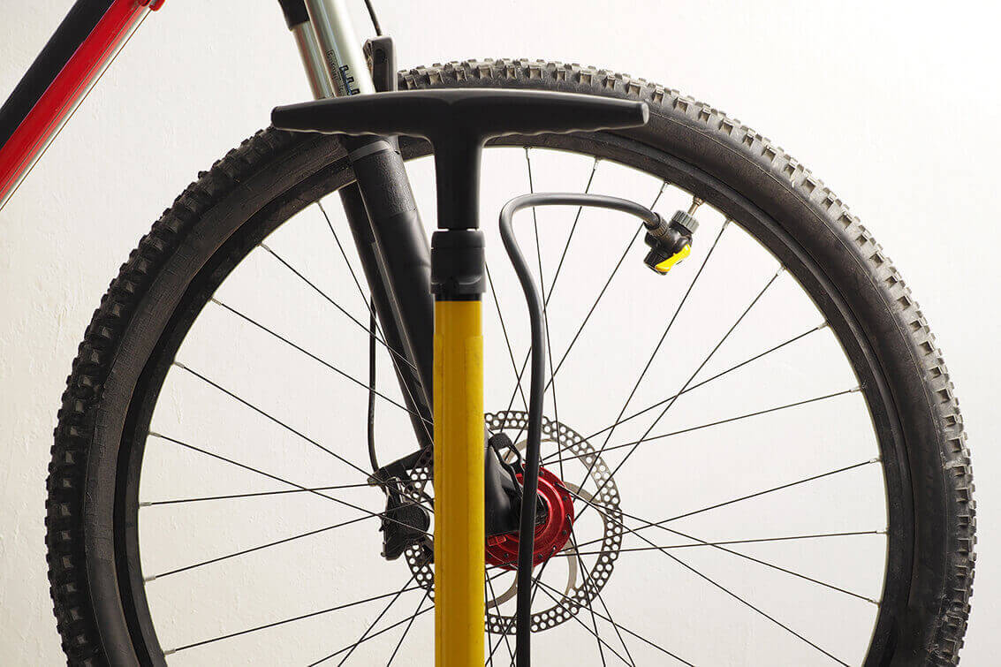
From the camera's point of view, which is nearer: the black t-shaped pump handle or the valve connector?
The black t-shaped pump handle
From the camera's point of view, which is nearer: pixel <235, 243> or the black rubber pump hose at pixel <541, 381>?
The black rubber pump hose at pixel <541, 381>
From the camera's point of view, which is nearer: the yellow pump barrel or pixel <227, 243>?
The yellow pump barrel
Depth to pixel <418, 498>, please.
About 102.0 cm
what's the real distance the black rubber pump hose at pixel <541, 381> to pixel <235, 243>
About 42.0 cm
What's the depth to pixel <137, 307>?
About 102.5 cm
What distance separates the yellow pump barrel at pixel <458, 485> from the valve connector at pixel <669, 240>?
About 38.6 cm
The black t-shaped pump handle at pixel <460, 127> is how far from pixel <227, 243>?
About 44.3 cm
